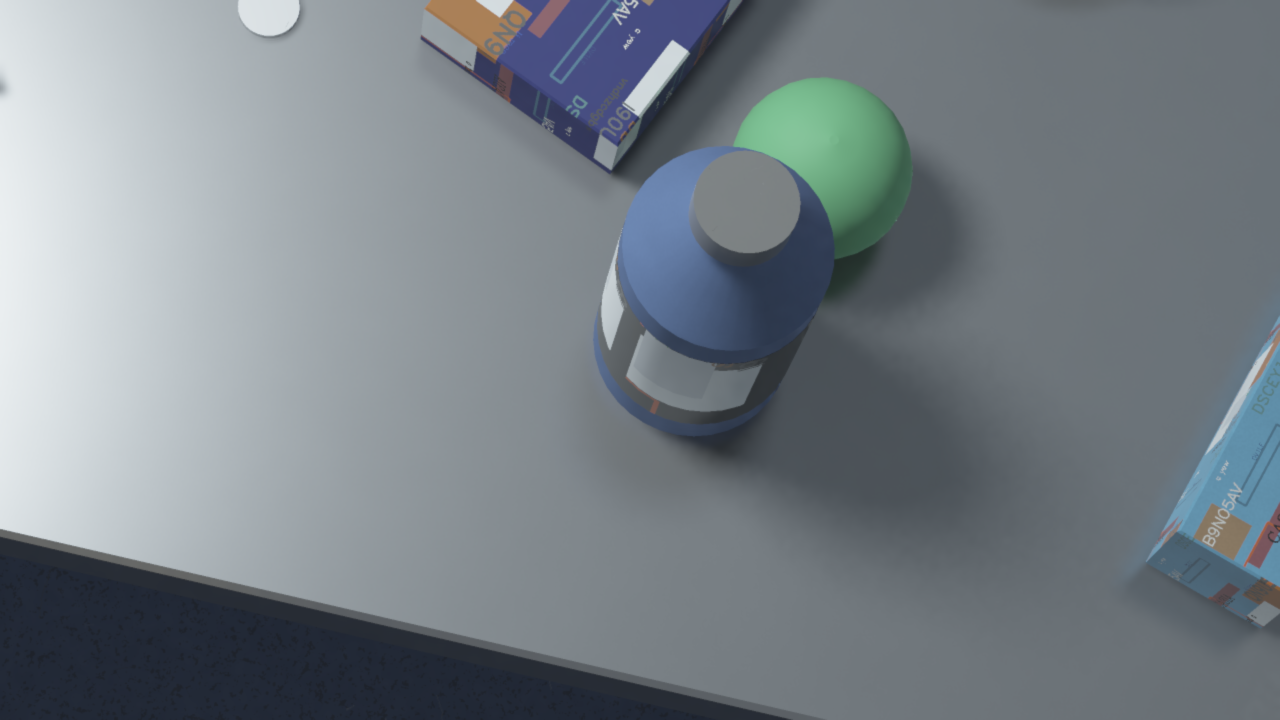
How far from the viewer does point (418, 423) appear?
1.209 metres

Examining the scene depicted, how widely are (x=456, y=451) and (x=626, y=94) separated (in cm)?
12.3

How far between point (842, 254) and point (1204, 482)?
13.1cm

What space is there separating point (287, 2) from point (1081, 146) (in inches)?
10.16

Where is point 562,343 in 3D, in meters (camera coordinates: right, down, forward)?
(-0.024, -0.005, 1.220)

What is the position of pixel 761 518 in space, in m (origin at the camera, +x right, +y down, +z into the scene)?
(0.038, 0.049, 1.211)

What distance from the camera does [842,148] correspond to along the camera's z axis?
1186mm

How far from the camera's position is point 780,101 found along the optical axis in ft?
3.933

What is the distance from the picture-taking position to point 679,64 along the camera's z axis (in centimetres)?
121.8

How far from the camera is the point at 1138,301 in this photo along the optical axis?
4.076ft

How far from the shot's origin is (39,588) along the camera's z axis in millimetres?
2123

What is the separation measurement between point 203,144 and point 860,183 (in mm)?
208

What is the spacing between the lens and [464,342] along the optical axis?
121.7 centimetres

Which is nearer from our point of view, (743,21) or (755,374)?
(755,374)

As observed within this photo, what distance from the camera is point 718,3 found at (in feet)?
4.018
